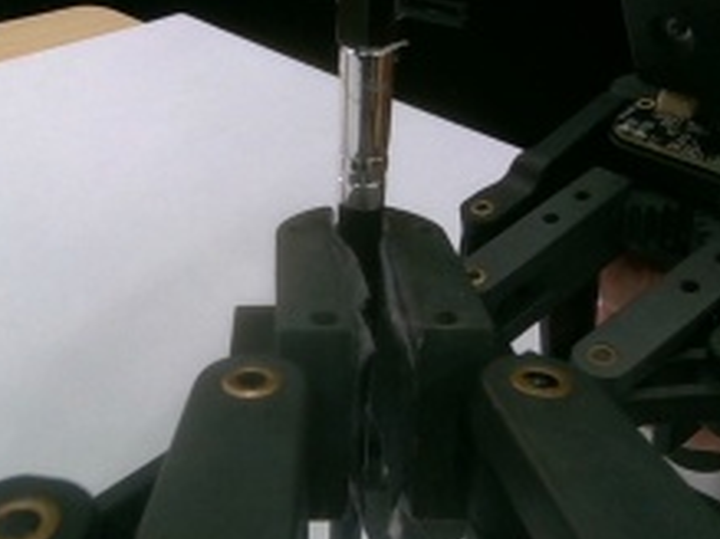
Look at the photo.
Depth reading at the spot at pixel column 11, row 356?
Approximately 9.8 inches.
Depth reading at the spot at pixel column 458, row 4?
Approximately 3.1 inches.
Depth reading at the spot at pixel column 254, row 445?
Approximately 2.4 inches.
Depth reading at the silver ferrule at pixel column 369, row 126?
Approximately 3.4 inches.
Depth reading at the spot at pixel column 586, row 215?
Approximately 6.1 inches.
